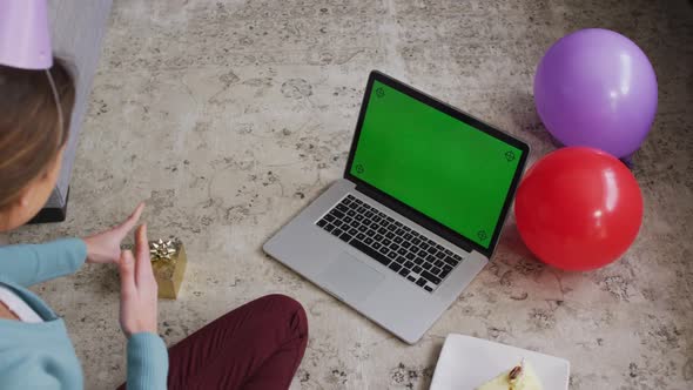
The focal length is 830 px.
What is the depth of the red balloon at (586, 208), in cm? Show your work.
Opposite edges: (513, 207), (643, 207)
Physical size ~ 25.5 cm
Apparent size = 643 - 513 = 130 px
Distance from the camera = focal length * physical size / apparent size = 830 * 25.5 / 130 = 162.8 cm
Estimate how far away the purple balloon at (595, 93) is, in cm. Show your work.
Opposite edges: (596, 28), (596, 149)
Physical size ~ 27.0 cm
Apparent size = 149 - 28 = 121 px
Distance from the camera = focal length * physical size / apparent size = 830 * 27.0 / 121 = 185.2 cm
